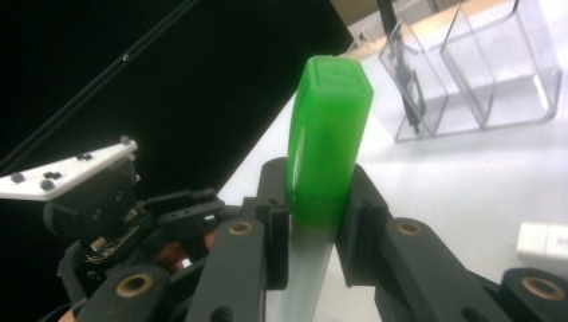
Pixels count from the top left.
What is the Euclidean distance between the green cap near <328, 149> and point <284, 44>?
A: 1.53m B: 0.68m C: 1.02m

A

So is point <231, 30> further from the camera than 2m, would you say?
A: Yes B: No

B

For this image, determine the depth of the green cap near <328, 149>.
A: 0.16m B: 0.08m C: 0.04m

B

Tell me the distance from the camera to point <284, 44>.
A: 0.68m B: 1.49m

B

Need to know the nearer one: point <32, 110> or point <324, 103>.
A: point <32, 110> B: point <324, 103>

B

Distance from camera: which is greater, point <507, 95> or point <255, 97>?
A: point <507, 95> B: point <255, 97>

B

